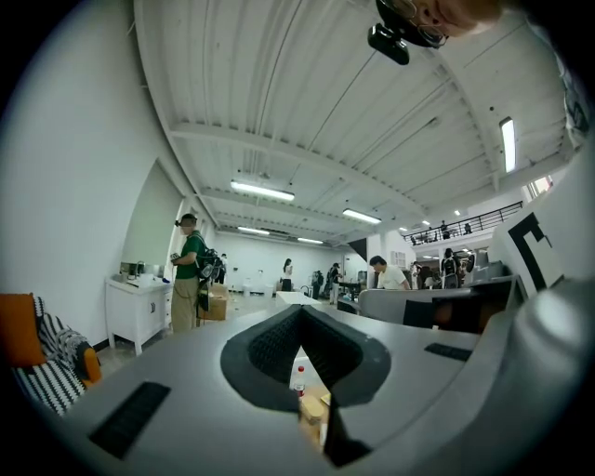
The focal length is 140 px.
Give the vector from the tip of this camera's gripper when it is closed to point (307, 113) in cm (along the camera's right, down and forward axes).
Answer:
(7.5, -148.4, 121.5)

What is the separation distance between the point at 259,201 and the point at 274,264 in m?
2.787

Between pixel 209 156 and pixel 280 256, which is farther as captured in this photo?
pixel 280 256

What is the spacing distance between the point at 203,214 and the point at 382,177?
15.348 ft

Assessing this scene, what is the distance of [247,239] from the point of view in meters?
5.249

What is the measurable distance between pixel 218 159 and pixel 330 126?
1.854m

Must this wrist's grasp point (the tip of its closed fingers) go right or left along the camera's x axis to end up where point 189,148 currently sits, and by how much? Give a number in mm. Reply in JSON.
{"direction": "left", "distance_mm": 1808}

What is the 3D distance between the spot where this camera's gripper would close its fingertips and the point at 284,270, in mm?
4785

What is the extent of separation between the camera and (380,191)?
2.322 meters

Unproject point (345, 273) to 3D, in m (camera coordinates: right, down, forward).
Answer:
(1.765, 1.450, 5.243)

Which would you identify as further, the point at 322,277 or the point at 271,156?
the point at 322,277

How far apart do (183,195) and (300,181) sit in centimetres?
266.5

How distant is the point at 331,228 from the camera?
506.5 centimetres

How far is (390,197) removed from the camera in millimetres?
2471

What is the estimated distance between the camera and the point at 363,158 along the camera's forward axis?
191.0 centimetres

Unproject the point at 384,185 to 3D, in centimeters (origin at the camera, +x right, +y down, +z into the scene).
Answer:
(162.3, -99.0, 238.5)

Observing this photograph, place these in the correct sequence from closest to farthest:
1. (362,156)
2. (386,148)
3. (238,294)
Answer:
(386,148) → (362,156) → (238,294)

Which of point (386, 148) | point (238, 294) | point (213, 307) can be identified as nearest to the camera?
point (386, 148)

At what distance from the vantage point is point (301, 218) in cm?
442.0

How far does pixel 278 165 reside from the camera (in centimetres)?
219.4

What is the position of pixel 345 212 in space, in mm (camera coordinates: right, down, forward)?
(1028, -553, 3082)

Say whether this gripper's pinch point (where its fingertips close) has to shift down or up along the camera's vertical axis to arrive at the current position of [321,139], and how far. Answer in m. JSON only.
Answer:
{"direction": "up", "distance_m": 1.373}

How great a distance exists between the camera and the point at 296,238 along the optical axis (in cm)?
549.2

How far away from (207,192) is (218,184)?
414mm

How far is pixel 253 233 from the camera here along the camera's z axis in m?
5.302

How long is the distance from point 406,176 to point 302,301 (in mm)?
3209
